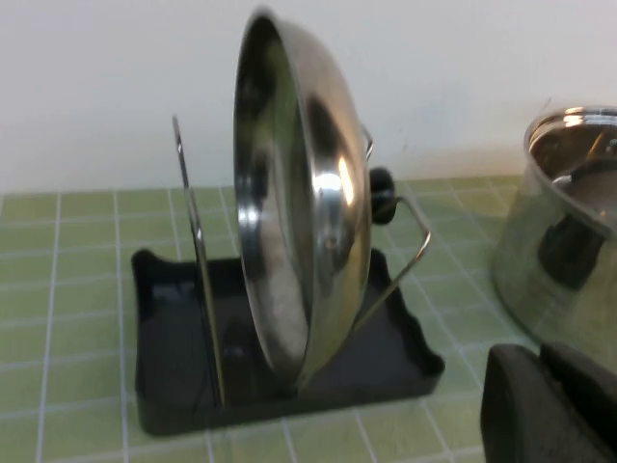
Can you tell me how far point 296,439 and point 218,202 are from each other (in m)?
0.284

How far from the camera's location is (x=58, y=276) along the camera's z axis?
1.576 feet

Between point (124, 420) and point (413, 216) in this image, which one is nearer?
point (124, 420)

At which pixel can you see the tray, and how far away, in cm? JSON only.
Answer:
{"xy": [173, 387], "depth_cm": 40.4}

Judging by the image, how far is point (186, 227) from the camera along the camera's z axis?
0.554 m

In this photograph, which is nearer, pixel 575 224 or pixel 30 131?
pixel 575 224

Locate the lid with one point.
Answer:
(309, 222)

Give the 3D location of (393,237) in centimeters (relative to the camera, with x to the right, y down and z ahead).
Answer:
(8.8, -0.2, 57.6)

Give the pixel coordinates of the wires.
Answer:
[199, 259]

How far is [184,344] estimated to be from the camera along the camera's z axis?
1.431 ft

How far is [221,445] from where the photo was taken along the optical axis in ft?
1.215

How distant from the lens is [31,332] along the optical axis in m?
0.429

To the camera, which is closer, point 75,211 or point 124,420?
point 124,420

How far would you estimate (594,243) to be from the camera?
0.406 metres

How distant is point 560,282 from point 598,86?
32.5 centimetres

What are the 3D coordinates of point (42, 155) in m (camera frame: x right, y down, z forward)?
(-0.243, -0.078, 0.545)

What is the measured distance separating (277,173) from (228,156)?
184 millimetres

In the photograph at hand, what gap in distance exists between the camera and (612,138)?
53.4 cm

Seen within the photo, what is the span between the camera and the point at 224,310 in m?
0.470

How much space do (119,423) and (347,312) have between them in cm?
18.4
